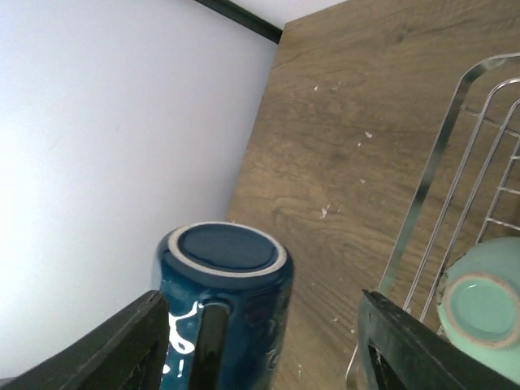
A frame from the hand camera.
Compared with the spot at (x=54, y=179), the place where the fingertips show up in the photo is lower.
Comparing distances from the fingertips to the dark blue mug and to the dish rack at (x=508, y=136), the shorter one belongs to the dark blue mug.
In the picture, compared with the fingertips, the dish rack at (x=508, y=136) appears higher.
